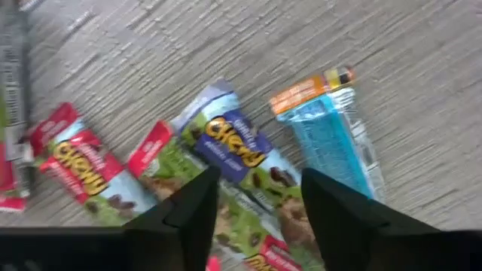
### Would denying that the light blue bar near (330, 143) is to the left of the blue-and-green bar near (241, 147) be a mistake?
no

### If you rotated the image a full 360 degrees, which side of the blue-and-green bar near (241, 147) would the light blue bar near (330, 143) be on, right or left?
right

